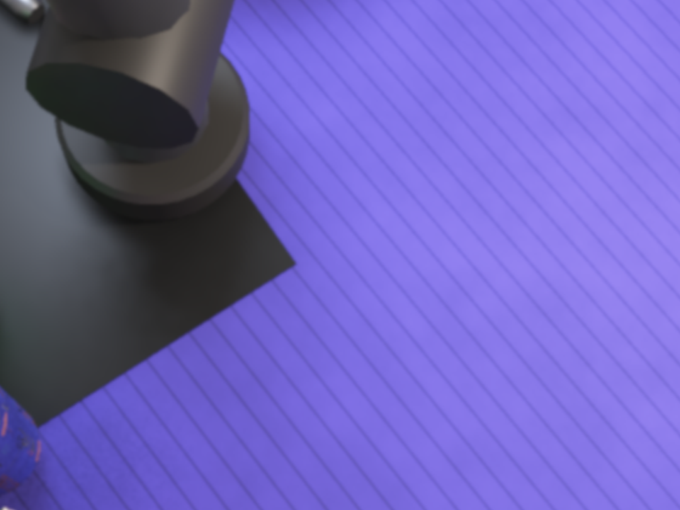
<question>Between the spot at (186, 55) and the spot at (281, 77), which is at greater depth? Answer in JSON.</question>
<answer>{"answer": "spot at (281, 77)"}</answer>
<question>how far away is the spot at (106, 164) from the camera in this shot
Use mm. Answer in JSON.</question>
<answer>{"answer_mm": 632}</answer>
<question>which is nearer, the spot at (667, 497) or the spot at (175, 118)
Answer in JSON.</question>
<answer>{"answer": "spot at (175, 118)"}</answer>
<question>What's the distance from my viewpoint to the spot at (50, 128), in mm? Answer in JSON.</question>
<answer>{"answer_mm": 673}</answer>
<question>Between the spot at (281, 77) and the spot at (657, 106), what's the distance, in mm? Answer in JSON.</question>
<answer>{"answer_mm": 237}</answer>
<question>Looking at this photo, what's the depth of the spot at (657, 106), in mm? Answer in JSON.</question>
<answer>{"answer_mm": 715}</answer>
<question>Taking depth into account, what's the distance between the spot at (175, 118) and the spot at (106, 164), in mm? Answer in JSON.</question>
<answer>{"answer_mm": 115}</answer>
